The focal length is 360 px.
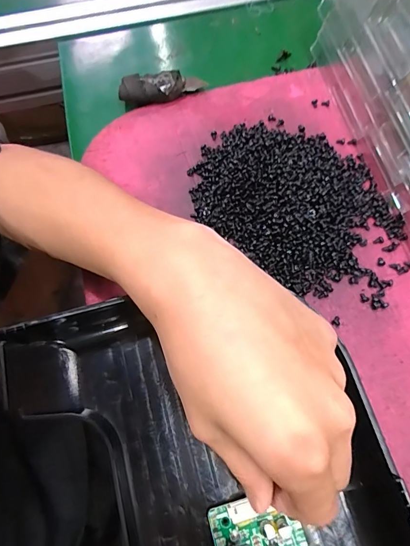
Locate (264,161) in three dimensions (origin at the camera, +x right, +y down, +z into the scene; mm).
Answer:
(44, -83, 261)

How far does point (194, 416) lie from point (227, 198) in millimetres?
151

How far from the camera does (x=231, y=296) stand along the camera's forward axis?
0.151 metres

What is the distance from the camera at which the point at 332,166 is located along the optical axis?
0.265m

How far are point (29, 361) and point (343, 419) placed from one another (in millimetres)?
173

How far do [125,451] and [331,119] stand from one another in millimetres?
283

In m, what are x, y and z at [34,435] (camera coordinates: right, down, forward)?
(-0.172, 0.163, 0.365)

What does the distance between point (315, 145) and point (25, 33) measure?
294 millimetres

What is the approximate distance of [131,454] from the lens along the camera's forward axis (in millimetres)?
218

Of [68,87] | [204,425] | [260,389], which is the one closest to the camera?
[260,389]

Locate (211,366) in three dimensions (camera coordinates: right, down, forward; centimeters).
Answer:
(0.3, 3.7, 14.7)

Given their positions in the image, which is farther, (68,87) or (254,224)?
(68,87)

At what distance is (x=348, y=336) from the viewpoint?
0.795ft

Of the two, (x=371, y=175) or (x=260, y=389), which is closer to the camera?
(x=260, y=389)

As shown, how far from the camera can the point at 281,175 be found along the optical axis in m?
0.256

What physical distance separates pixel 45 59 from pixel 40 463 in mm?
408

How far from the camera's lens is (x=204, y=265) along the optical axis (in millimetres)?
154

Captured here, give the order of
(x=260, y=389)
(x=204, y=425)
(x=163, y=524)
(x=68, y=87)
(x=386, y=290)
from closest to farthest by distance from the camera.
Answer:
(x=260, y=389) → (x=204, y=425) → (x=163, y=524) → (x=386, y=290) → (x=68, y=87)

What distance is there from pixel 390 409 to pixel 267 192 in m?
0.159

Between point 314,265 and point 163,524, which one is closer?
point 163,524

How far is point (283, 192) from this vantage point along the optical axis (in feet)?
0.823

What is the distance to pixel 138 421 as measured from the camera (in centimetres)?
22.3

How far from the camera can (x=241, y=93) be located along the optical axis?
289mm
